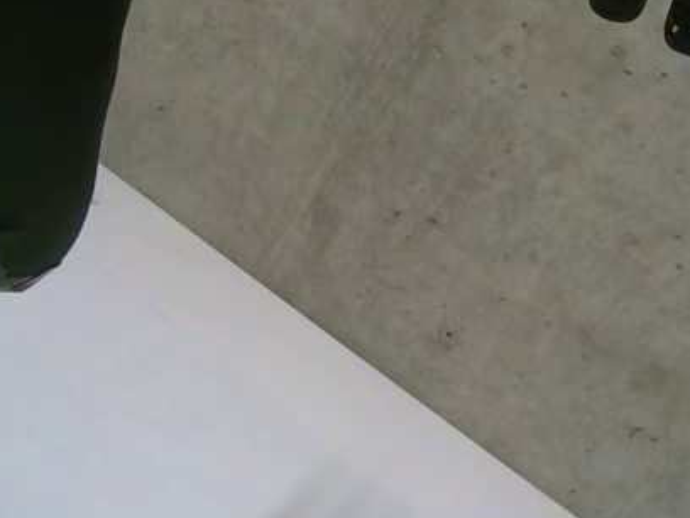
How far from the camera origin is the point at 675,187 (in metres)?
0.585

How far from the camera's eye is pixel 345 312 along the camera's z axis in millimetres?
733

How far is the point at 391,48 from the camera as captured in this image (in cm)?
67.4

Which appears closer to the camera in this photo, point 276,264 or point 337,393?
point 337,393

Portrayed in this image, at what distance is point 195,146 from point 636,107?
0.482m

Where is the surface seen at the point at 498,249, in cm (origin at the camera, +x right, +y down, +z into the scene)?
(15.3, -0.9, 65.8)

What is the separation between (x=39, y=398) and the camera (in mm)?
441

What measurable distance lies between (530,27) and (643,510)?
1.573 ft

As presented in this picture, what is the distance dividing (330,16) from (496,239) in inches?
11.57

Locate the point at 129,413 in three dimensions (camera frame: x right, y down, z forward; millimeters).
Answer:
(-142, 102, 470)

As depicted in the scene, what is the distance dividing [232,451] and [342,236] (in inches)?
11.52

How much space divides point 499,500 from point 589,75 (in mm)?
403

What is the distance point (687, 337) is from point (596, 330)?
0.272 ft

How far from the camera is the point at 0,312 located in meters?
0.493

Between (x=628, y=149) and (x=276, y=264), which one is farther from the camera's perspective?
(x=276, y=264)

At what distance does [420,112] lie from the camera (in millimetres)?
671

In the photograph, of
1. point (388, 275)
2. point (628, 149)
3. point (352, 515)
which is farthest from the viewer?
point (388, 275)

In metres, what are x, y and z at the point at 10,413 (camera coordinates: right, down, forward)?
(-0.194, 0.090, 0.419)

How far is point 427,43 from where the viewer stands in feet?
2.162

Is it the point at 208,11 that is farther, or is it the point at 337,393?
the point at 208,11

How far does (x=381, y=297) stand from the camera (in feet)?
2.344

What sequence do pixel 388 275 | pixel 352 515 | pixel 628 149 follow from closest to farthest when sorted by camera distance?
pixel 352 515 → pixel 628 149 → pixel 388 275

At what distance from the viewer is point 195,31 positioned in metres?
0.761
